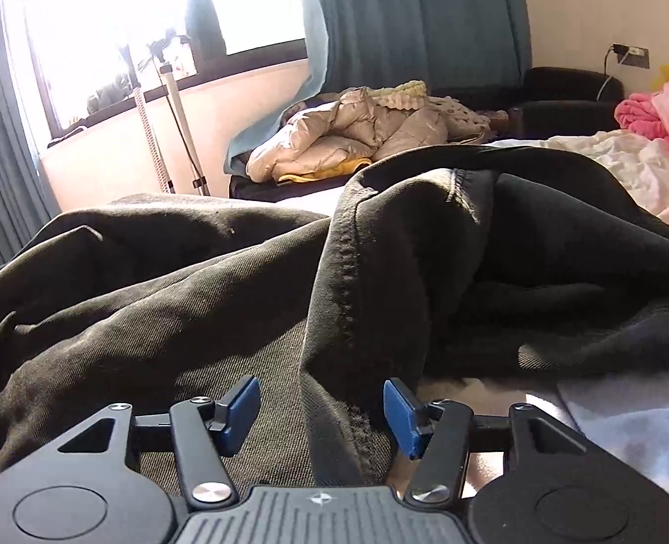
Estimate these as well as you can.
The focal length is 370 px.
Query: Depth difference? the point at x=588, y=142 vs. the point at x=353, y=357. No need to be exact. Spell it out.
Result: thirty-eight centimetres
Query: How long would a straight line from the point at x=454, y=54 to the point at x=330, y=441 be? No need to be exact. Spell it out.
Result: one hundred eighty-one centimetres
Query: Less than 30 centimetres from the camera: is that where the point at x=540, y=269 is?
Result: yes
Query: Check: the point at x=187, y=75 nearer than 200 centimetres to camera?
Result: yes
